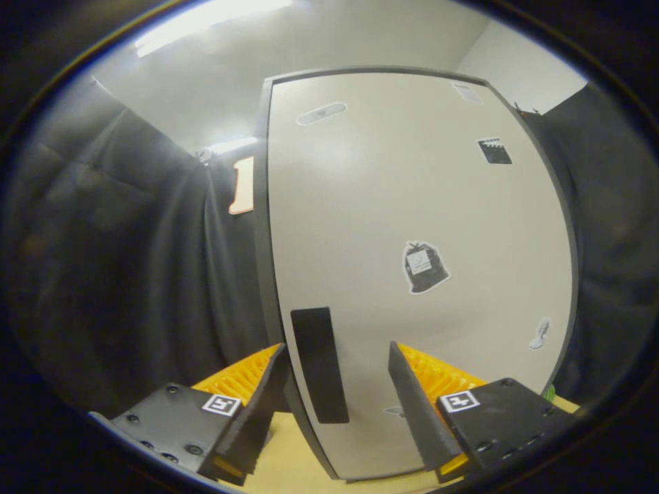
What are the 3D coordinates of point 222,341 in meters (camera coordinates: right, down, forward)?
(-0.436, 0.427, 0.757)

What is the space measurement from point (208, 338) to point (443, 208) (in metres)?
0.91

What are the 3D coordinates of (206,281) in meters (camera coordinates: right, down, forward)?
(-0.496, 0.154, 0.802)

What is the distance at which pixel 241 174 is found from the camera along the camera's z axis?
2.919ft

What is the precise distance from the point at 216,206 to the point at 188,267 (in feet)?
1.07

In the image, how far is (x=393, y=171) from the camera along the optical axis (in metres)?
0.19

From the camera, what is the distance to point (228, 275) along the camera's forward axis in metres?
0.81

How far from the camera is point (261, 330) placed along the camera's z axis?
2.504 ft

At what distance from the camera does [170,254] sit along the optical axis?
66.4cm

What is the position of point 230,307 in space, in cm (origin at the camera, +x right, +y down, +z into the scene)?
(-38.4, 26.1, 78.4)

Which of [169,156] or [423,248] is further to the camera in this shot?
[169,156]

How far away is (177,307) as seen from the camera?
0.64m

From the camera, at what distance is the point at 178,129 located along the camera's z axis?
5.035ft

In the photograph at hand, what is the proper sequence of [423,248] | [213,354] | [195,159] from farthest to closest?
1. [195,159]
2. [213,354]
3. [423,248]

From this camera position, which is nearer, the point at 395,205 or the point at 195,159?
the point at 395,205

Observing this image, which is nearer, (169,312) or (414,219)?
(414,219)

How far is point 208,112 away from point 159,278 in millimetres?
1993

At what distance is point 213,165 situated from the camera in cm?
93.9

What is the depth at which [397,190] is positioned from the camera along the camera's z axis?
0.601ft

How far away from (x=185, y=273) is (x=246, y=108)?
197.6 centimetres

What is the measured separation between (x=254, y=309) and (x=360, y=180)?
74.4 centimetres

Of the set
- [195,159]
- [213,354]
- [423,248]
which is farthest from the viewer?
[195,159]

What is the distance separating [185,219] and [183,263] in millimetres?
198
